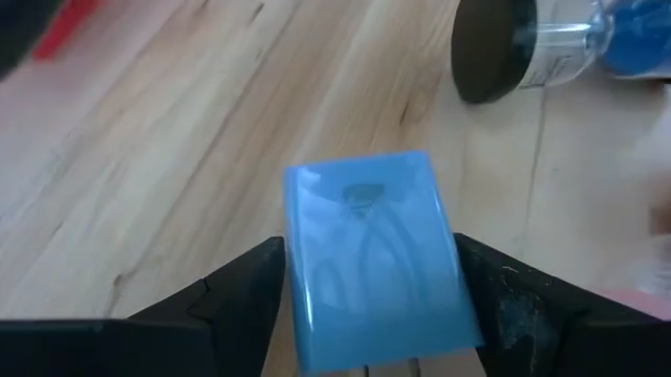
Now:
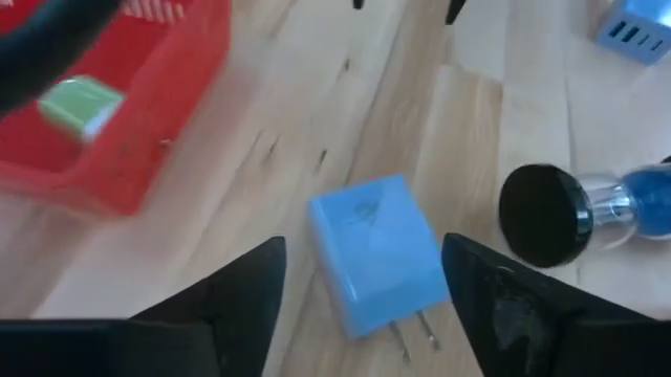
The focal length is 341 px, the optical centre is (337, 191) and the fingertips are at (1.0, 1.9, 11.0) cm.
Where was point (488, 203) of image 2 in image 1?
[442, 53]
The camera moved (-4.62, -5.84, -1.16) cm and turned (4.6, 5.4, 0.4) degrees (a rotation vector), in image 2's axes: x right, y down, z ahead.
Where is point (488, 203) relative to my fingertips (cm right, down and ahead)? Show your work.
Match in image 1: (442, 53)
Lens distortion: small
Without the rotation = (442, 53) rotated by (-4.6, -5.4, -0.4) degrees = (404, 86)
Disparity in y = 86 − 203 = -117 px
Pixels from centre = 86 − 191 = -105 px
Depth = (focal length × move down − pixels from centre × move ahead) ÷ disparity = (341 × (-5.84) − (-105) × (-1.16)) ÷ (-117) = (-1991.44 − 121.8) ÷ (-117) = -2113.24 ÷ (-117) = 18.1 cm
Right of the camera = (x − centre x) × depth ÷ focal length = (488 − 337) × 18.1 ÷ 341 = 8.0 cm
Down from the camera = (y − centre y) × depth ÷ focal length = (203 − 191) × 18.1 ÷ 341 = 0.6 cm
From the fingertips = (right, down, depth) − fingertips = (8.0, 0.6, 18.1) − (1.0, 1.9, 11.0) = (7.0, -1.3, 7.1) cm
Would the fingertips close on that exact spot? no
